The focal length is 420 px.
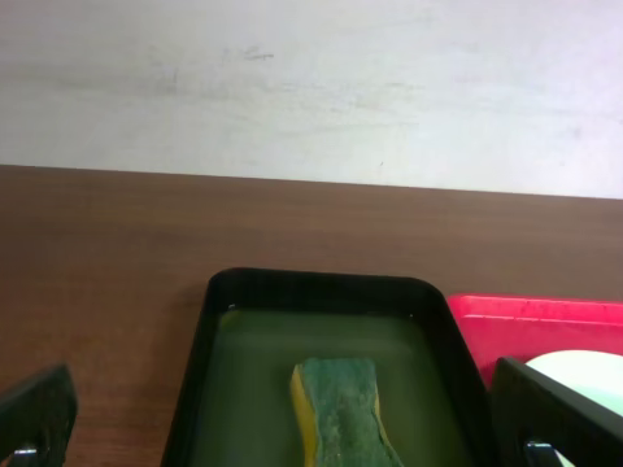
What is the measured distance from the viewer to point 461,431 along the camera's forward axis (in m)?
0.28

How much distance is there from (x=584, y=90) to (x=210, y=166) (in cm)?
51.8

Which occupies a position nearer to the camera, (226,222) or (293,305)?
(293,305)

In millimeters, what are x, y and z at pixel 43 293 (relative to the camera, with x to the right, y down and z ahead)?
(-238, 54, 358)

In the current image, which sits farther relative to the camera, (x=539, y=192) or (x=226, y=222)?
(x=539, y=192)

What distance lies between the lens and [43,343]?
1.013 ft

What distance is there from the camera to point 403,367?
1.057 feet

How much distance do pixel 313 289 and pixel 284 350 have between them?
59mm

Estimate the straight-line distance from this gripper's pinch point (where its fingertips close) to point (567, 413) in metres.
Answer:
0.06

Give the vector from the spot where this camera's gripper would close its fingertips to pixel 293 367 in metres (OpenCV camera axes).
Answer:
(-0.006, 0.066, 0.218)

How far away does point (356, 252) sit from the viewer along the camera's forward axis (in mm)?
466

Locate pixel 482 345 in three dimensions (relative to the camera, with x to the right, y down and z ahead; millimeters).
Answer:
(140, 92, 354)

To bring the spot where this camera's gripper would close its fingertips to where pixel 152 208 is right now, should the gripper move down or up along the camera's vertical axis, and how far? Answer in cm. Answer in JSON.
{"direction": "up", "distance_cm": 6.5}

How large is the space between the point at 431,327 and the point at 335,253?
144mm

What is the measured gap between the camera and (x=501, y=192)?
2.131ft

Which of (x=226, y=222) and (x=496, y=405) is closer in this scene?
(x=496, y=405)

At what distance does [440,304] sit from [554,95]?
1.325ft

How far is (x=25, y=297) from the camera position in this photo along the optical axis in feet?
1.15

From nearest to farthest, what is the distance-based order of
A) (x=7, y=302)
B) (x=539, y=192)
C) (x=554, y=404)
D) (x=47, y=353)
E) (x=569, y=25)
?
(x=554, y=404)
(x=47, y=353)
(x=7, y=302)
(x=569, y=25)
(x=539, y=192)

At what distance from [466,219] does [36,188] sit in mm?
563

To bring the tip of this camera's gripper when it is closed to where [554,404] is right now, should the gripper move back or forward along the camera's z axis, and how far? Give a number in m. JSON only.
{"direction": "back", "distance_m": 0.019}

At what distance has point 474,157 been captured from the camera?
618mm

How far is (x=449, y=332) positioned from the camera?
0.33m

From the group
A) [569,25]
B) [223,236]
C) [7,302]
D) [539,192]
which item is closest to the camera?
[7,302]

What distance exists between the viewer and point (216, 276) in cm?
33.4

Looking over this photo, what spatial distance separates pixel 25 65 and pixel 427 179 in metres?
0.57

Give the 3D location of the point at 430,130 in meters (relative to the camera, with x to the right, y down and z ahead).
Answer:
(0.163, -0.143, 0.594)
